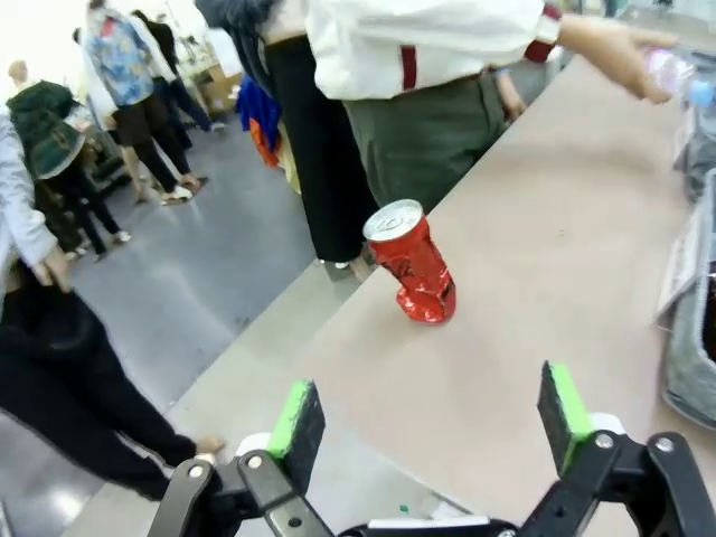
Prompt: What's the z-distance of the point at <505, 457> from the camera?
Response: 0.28 m

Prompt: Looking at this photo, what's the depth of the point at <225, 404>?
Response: 1.42 m

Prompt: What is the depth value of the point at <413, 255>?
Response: 0.33 m

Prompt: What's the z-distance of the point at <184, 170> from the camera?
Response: 2.98 m

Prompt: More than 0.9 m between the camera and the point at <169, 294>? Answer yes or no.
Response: yes

